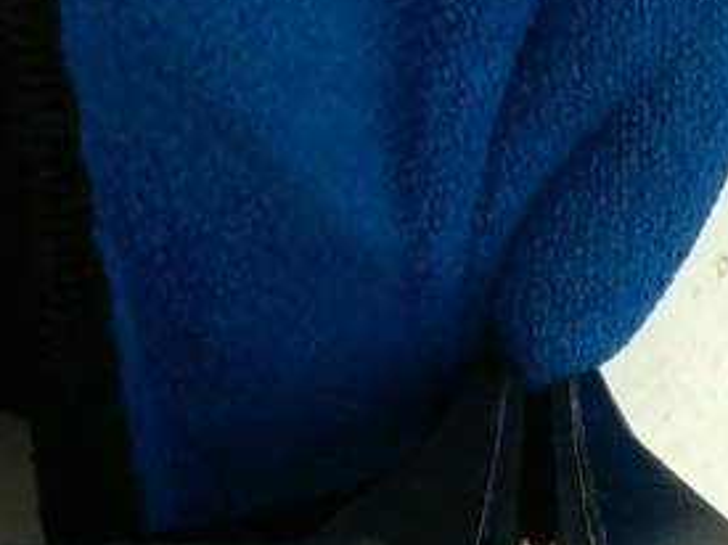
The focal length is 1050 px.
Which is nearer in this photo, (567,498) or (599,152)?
(567,498)

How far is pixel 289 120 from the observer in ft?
0.396

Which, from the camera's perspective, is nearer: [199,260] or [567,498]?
[567,498]

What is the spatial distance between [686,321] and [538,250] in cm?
7.5

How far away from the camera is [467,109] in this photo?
5.05 inches

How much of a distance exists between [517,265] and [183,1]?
0.051 m

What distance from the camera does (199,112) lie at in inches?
4.54

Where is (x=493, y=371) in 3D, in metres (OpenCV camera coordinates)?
(0.016, 0.012, 0.130)

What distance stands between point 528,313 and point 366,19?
41 millimetres

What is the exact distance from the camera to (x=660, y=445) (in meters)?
0.196

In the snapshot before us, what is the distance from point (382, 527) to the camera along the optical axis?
8.6 centimetres

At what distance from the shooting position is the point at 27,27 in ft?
0.339

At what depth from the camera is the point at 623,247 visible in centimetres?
13.0

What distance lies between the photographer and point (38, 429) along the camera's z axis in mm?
112

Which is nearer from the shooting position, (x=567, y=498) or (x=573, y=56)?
(x=567, y=498)

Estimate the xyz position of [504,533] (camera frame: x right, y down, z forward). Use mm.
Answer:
(12, 22, 89)

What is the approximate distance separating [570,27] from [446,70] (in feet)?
0.054

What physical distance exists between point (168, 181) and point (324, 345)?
1.10 inches

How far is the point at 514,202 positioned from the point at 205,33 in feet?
0.141

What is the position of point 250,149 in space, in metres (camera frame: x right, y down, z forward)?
(-0.012, -0.014, 0.119)

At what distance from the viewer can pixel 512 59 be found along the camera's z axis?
0.423ft
